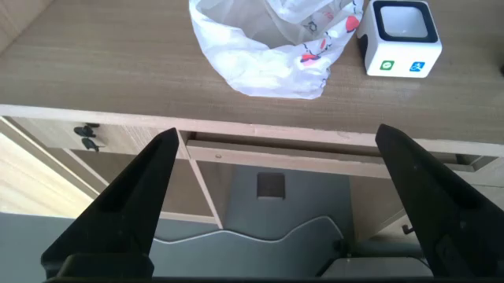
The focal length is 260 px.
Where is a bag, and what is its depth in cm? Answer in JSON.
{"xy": [270, 59], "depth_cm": 32.9}
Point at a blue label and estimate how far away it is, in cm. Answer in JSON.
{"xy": [417, 66], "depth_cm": 39.6}
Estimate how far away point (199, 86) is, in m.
0.400
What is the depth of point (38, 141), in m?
0.523
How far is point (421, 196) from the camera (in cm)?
9.4
